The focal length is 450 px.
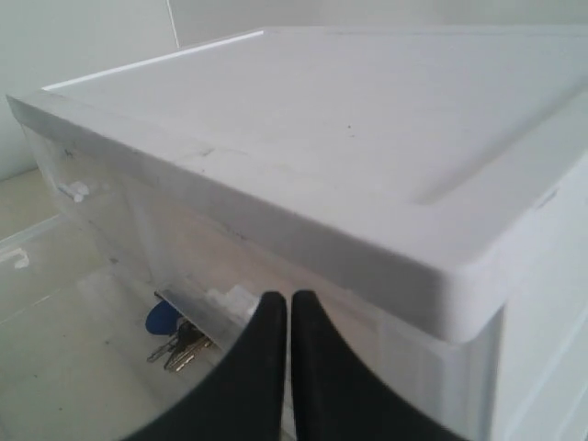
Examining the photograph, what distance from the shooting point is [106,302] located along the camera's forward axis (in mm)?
447

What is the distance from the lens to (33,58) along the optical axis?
2.601 feet

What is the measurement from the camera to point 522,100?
17.2cm

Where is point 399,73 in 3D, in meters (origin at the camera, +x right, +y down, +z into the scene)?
(0.054, -0.065, 0.232)

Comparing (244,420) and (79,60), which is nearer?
(244,420)

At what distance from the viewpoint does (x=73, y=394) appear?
0.351 metres

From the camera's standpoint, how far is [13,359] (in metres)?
0.393

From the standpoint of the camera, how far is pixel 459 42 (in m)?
0.273

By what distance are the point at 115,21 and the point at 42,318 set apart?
0.675 meters

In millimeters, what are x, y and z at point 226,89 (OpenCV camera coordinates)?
(-36, -61, 247)

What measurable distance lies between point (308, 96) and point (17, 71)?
75.1 centimetres

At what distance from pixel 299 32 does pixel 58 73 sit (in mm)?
626

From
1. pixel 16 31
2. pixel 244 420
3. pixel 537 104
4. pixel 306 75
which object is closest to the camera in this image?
pixel 244 420

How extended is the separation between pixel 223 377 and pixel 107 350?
35.9 centimetres

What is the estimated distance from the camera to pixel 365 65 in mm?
255

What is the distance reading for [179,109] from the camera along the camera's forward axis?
0.735 ft

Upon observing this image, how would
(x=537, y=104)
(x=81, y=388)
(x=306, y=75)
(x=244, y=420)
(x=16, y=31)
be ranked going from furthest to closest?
(x=16, y=31), (x=81, y=388), (x=306, y=75), (x=537, y=104), (x=244, y=420)

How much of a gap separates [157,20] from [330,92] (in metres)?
0.891

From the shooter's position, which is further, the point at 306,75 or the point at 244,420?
the point at 306,75

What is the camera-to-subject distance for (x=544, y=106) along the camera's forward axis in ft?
0.539

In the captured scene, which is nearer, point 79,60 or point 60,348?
point 60,348

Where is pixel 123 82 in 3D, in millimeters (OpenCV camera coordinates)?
(-110, -77, 295)

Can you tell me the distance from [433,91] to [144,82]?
0.182m
